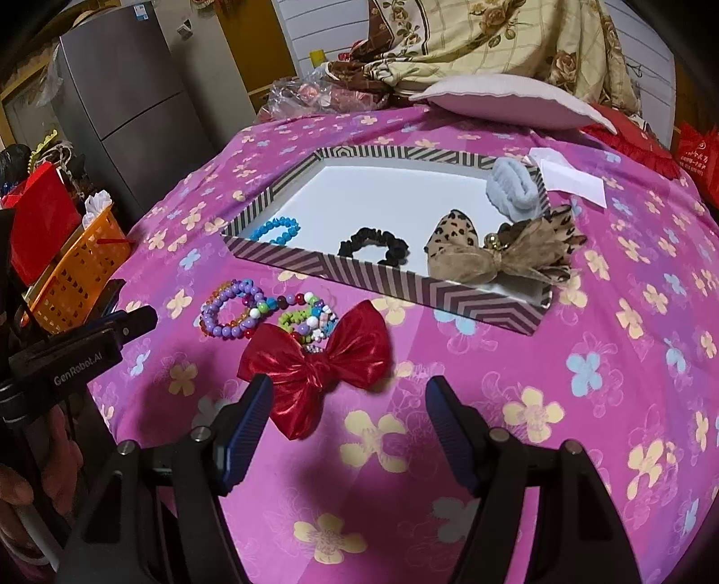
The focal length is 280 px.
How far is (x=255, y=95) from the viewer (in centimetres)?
108.1

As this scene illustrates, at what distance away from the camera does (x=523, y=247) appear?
166 millimetres

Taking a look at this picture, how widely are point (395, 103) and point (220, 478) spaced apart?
3.296 ft

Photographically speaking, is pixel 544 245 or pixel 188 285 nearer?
pixel 544 245

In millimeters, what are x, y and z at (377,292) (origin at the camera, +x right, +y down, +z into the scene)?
(26, -12, 233)

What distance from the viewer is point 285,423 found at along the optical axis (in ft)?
0.541

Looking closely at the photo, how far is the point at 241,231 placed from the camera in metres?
0.314

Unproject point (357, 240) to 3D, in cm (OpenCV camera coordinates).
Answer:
(1.0, -6.6, 26.3)

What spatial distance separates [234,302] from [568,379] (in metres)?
0.308

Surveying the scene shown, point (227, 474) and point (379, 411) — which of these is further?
point (379, 411)

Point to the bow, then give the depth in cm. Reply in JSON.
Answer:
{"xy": [314, 366], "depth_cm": 17.8}

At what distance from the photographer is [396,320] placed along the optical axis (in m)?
0.213

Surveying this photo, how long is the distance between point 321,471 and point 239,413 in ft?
0.331

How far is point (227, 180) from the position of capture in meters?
0.518

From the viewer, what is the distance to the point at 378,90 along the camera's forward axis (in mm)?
696

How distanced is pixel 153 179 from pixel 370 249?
1.301 m

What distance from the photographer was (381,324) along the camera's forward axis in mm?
189

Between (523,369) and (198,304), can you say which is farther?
(198,304)
